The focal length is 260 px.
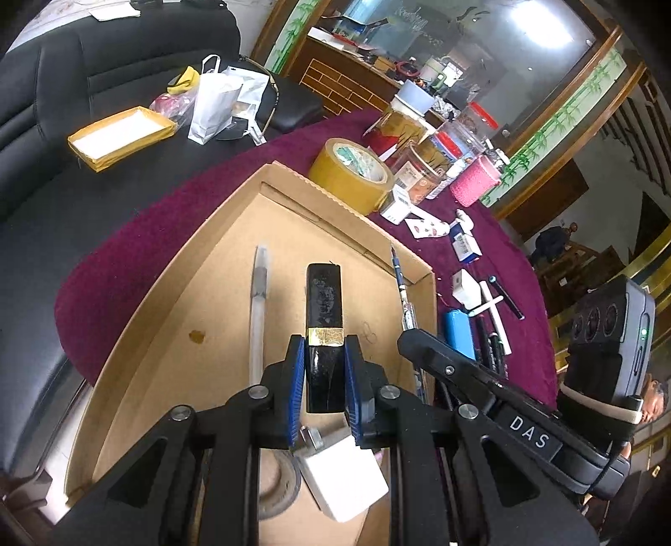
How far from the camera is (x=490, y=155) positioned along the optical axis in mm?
492

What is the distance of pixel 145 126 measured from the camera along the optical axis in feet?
1.879

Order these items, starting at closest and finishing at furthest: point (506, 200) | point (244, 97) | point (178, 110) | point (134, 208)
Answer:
point (134, 208)
point (178, 110)
point (244, 97)
point (506, 200)

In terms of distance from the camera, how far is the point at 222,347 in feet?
0.518

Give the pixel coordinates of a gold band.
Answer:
[326, 337]

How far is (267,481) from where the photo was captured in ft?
0.401

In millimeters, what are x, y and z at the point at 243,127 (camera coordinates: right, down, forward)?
(-303, -563, 836)

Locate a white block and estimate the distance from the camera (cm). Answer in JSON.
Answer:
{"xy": [346, 479], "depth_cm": 12.2}

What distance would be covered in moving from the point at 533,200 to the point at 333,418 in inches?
208.99

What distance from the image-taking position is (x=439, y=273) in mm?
359

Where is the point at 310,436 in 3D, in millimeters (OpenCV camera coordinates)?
(-8, 99, 138)

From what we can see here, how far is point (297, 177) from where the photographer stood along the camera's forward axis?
0.741 feet

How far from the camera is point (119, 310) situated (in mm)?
139

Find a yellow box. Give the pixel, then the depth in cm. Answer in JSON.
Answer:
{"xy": [122, 137], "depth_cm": 50.9}

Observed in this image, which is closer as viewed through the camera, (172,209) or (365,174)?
(172,209)

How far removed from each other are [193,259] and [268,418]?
0.129 meters

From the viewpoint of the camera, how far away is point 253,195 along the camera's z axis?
0.750 ft

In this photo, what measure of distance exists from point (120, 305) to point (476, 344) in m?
0.420

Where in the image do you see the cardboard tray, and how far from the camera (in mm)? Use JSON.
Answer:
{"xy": [336, 210], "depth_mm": 241}

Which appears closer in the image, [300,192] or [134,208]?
[300,192]

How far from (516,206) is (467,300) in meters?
1.267

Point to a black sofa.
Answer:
(63, 105)

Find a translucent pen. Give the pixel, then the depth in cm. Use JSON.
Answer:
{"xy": [257, 311], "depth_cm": 18.0}
